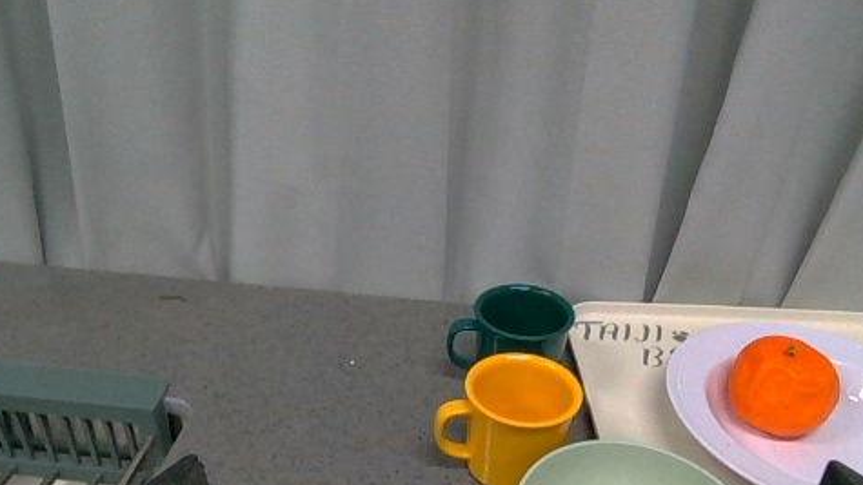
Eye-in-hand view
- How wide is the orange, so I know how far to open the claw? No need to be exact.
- about 74 mm
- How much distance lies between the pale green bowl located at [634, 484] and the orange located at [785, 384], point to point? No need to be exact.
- about 155 mm
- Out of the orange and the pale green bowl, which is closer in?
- the pale green bowl
